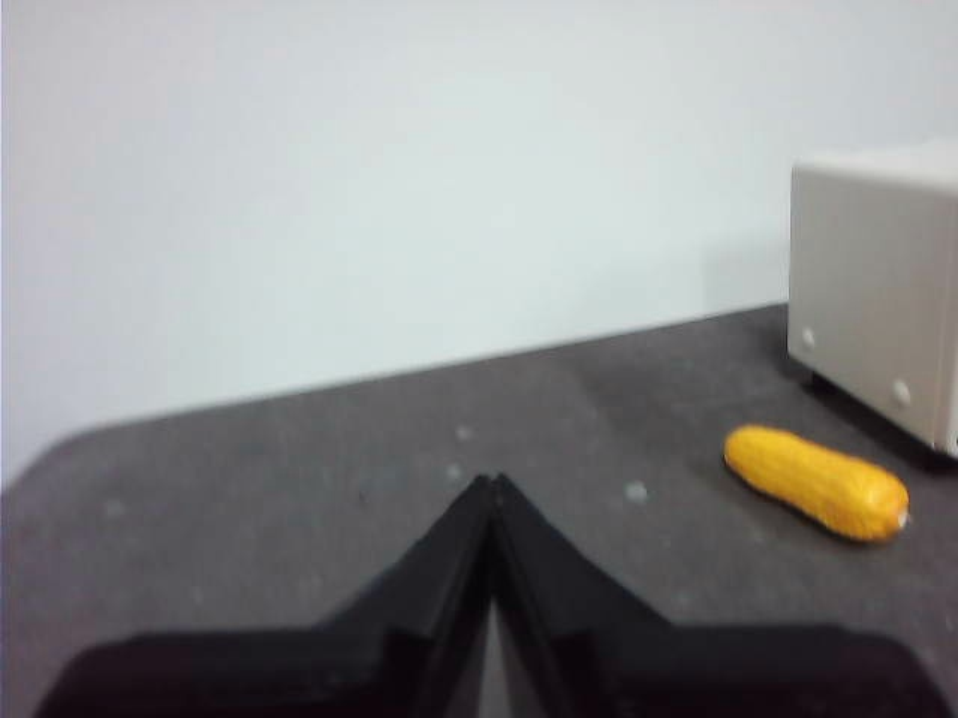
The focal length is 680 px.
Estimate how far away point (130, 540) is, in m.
0.528
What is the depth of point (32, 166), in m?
0.669
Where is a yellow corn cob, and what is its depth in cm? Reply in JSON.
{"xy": [849, 494], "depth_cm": 39.8}
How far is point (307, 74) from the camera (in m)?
0.678
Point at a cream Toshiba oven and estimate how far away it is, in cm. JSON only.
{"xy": [873, 275], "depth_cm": 47.9}
